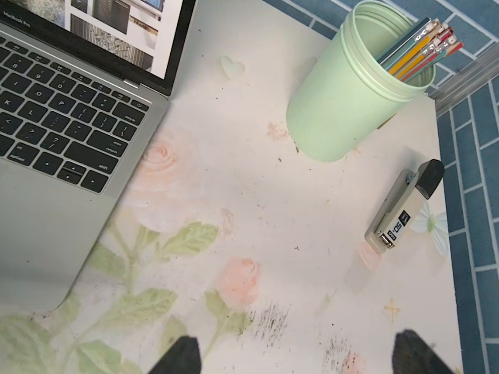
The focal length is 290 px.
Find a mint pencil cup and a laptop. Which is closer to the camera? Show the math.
Mint pencil cup: pixel (347, 97), depth ≈ 31.5 cm
Laptop: pixel (30, 8), depth ≈ 28.5 cm
Compare the depths: 28.5 < 31.5
Closer to the camera: laptop
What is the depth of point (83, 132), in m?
0.285
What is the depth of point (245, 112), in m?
0.386
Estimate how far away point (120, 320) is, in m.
0.251
